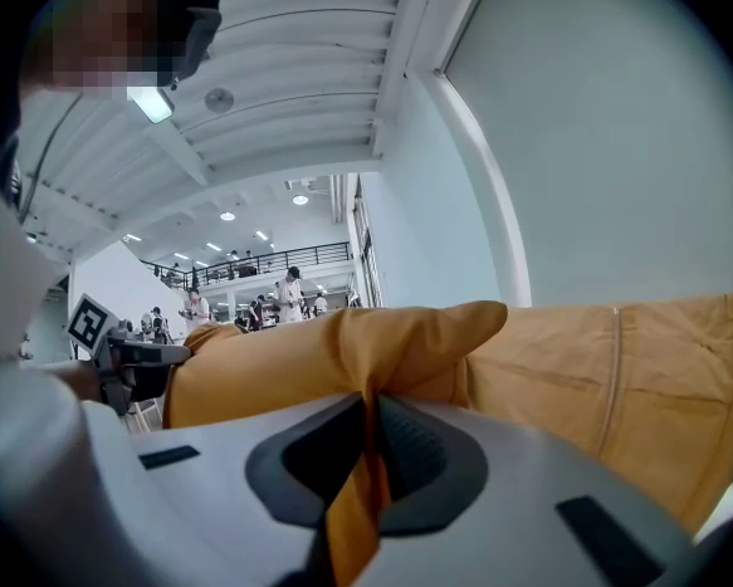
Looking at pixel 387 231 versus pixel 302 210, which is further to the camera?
pixel 302 210

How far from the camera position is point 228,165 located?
161.3 centimetres

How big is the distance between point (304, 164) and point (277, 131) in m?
0.441

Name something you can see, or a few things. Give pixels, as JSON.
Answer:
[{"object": "pillow", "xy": [341, 353]}]

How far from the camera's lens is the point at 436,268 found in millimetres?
1182

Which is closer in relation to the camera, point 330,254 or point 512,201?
point 512,201

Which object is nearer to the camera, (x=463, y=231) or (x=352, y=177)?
(x=463, y=231)

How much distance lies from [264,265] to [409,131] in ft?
16.522

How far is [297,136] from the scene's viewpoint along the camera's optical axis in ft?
5.152

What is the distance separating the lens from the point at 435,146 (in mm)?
899

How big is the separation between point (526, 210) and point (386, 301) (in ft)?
7.107

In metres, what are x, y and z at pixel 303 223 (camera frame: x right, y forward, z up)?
(-1.738, 4.954, 1.954)

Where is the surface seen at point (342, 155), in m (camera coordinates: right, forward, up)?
(-0.261, 1.801, 1.506)

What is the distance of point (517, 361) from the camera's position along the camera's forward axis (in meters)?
0.564

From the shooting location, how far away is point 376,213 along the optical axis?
8.260 feet

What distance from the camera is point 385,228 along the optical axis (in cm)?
222.9

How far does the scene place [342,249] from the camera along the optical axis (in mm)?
5214

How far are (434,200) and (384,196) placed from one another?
1163mm
